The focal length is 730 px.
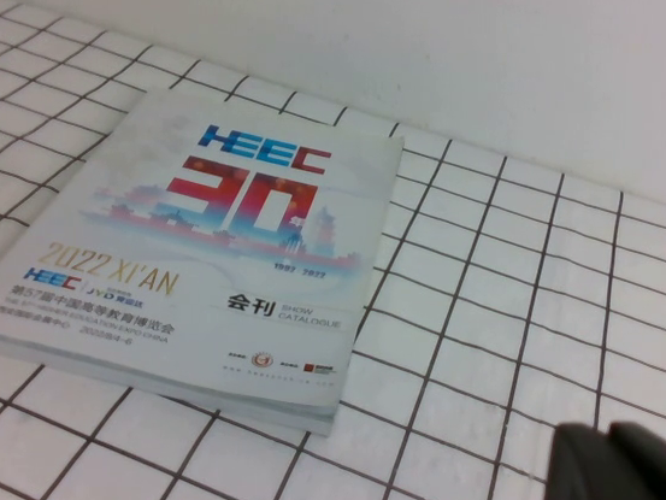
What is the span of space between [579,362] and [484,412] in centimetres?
8.5

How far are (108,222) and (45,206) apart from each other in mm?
47

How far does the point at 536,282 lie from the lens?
0.516 meters

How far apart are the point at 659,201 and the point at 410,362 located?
310mm

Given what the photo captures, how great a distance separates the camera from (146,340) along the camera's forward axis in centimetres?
40.0

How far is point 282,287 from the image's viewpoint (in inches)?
17.74

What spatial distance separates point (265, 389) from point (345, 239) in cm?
14.8

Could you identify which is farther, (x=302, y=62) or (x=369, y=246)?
(x=302, y=62)

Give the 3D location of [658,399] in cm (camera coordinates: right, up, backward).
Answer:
(19.9, -9.2, -45.3)

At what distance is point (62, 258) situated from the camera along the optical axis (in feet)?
1.434

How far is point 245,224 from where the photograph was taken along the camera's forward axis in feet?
1.621

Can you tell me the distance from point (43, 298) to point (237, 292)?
11.0 cm

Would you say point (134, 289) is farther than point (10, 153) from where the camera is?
No

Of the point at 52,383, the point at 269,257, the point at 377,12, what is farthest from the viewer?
the point at 377,12

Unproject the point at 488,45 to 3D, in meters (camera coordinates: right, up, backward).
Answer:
(0.120, 0.159, -0.583)

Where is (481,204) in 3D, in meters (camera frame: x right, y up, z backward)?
(0.115, 0.035, -0.575)

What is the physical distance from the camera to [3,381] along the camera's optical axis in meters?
0.374

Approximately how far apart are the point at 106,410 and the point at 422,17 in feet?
1.270

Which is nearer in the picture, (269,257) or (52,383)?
(52,383)

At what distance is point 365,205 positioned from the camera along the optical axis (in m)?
0.536

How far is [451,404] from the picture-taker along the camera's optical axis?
419 millimetres

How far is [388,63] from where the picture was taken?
61.8 cm

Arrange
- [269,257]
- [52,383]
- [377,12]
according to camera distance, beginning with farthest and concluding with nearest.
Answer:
1. [377,12]
2. [269,257]
3. [52,383]
